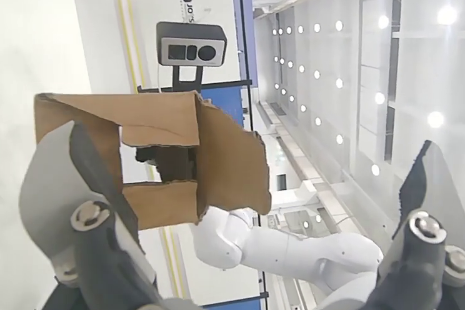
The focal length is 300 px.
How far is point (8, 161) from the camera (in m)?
0.400
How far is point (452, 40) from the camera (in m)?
4.461
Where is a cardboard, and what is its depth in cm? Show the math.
Position in the image: (209, 161)
Endpoints: (152, 93), (153, 227)
Size in pixels = sqrt((153 - 152)**2 + (227 - 93)**2) = 134 px
Real size ~ 7.7 cm
Distance = focal length * real size / size in pixels = 300 * 7.7 / 134 = 17.2 cm
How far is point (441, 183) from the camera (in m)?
0.097
